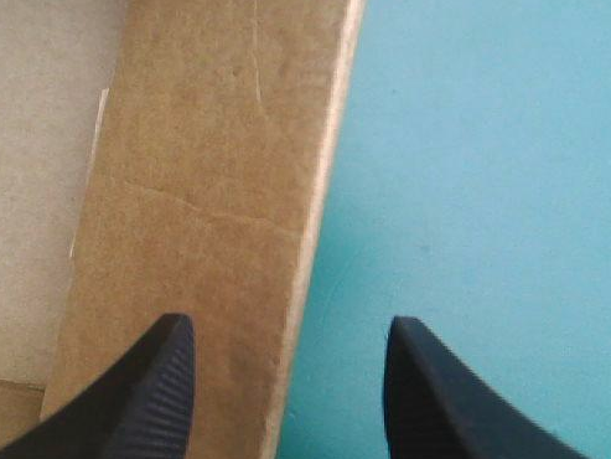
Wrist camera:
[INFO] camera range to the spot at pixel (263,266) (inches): 4.7
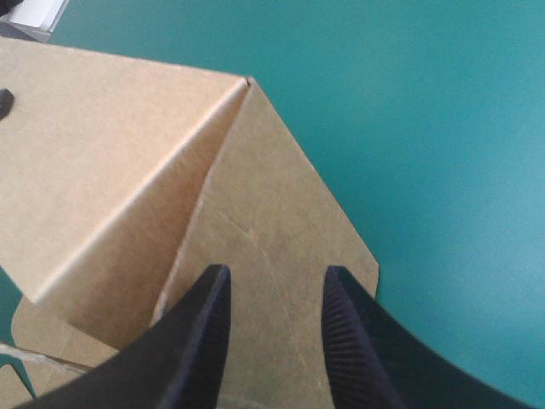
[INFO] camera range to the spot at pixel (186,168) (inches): 4.5
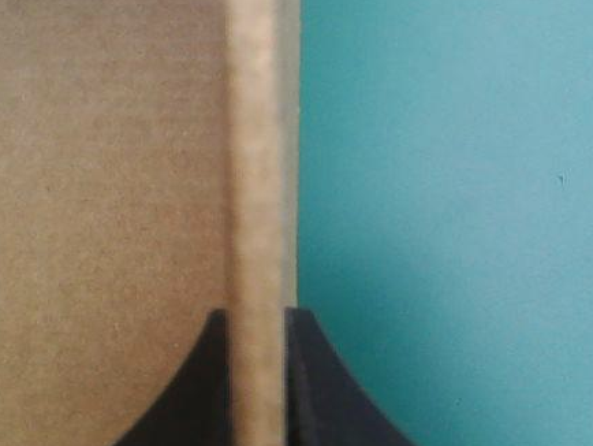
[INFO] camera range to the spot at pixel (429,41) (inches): 15.5
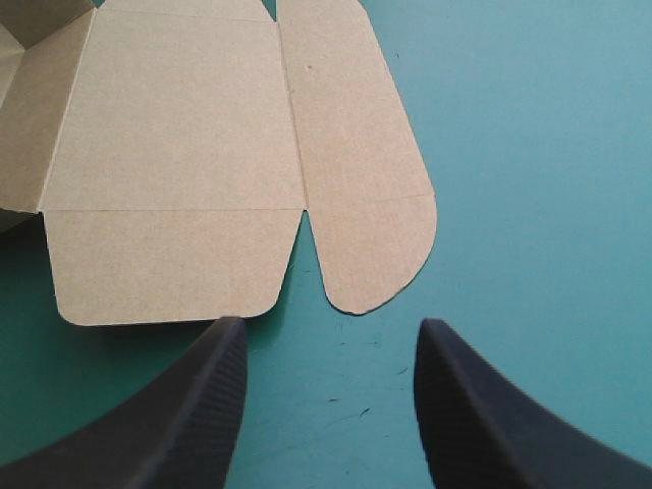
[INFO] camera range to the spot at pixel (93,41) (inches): 19.3
